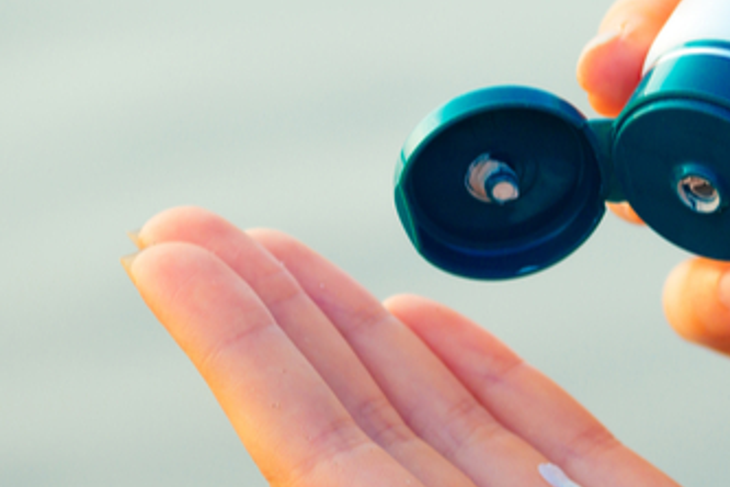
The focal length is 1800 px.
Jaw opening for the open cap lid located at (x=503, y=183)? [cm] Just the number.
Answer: 3.9
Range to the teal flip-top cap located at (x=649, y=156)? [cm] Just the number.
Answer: 29.9
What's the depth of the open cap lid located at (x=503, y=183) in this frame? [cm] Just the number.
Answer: 32.0
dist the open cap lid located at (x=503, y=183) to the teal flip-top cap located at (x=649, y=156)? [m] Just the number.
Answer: 0.033
